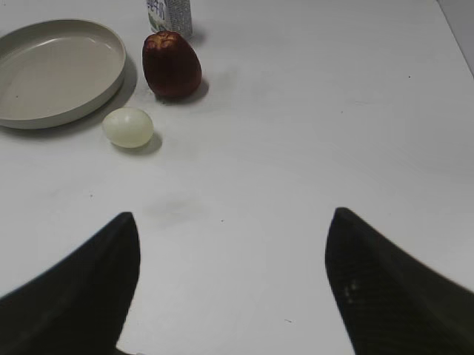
<question>Could you estimate how far the table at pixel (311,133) is from the camera in inches?</question>
<answer>16 inches</answer>
<question>Does the egg have a width larger than 0.9 inches? Write 1 for yes and 0 for no.</question>
<answer>1</answer>
<question>The red fruit and the plate: which is further from the camera?</question>
<answer>the plate</answer>
<question>Who's farther from the camera here, the milk carton or the egg?</question>
<answer>the milk carton</answer>
